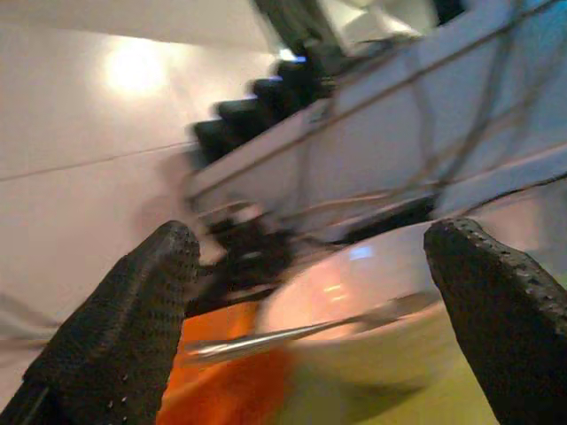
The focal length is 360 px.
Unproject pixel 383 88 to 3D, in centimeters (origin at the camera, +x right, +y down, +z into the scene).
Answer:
(13.8, -17.4, 50.6)

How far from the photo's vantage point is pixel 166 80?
879mm

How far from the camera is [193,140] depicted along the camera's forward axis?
34.63 inches

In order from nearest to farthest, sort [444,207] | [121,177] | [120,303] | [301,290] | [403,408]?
[120,303]
[403,408]
[301,290]
[444,207]
[121,177]

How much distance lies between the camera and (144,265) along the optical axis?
0.244 ft

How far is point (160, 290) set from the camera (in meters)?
0.08

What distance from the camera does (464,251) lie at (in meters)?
0.08

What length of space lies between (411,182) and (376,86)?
0.15 metres

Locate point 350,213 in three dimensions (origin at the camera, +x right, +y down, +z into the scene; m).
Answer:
(0.108, 0.004, 0.598)

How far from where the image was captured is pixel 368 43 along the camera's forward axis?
46.7cm

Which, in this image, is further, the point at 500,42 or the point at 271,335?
the point at 500,42

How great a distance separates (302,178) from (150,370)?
56.5cm

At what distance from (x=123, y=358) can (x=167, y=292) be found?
0.065 ft

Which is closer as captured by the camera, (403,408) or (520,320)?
(520,320)

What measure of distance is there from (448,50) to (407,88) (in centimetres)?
6.7

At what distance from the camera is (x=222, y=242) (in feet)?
2.07

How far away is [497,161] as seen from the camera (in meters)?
0.47

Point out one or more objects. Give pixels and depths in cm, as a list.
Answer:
- bowl [345,274]: 30.0 cm
- metal utensil [292,331]: 21.0 cm
